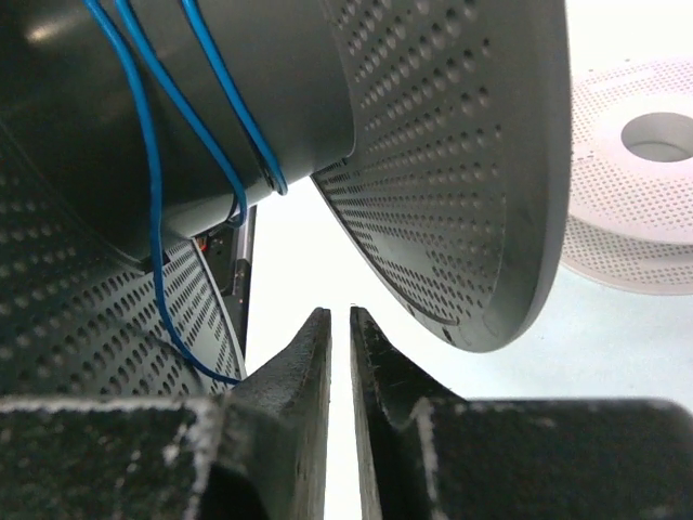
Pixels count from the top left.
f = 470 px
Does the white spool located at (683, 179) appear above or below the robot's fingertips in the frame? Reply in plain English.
In the frame, the white spool located at (683, 179) is above the robot's fingertips.

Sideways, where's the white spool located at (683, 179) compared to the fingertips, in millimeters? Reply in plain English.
To line the gripper up with the white spool located at (683, 179), it needs to move 235 mm to the right.

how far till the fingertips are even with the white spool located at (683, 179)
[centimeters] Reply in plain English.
For the fingertips to be even with the white spool located at (683, 179), the arm must advance 16.3 cm.

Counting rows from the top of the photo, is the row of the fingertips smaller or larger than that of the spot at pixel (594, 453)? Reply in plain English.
The row number is smaller for the fingertips.

